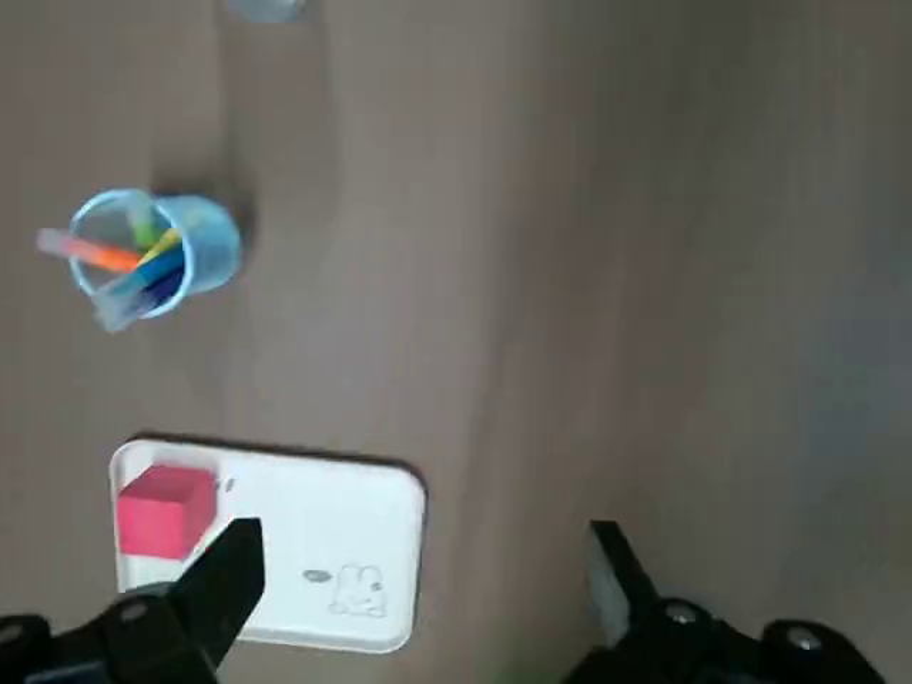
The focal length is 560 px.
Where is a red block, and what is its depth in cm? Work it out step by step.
Pixel: (166, 509)
Endpoints: (166, 466), (166, 557)
Span in the image = 557 - 466 = 91 px
True span: about 8.4 cm
Depth = focal length * true span / span in the image = 560 * 8.4 / 91 = 51.7 cm
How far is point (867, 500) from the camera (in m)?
0.545
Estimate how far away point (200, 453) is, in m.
0.533
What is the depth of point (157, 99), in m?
0.454
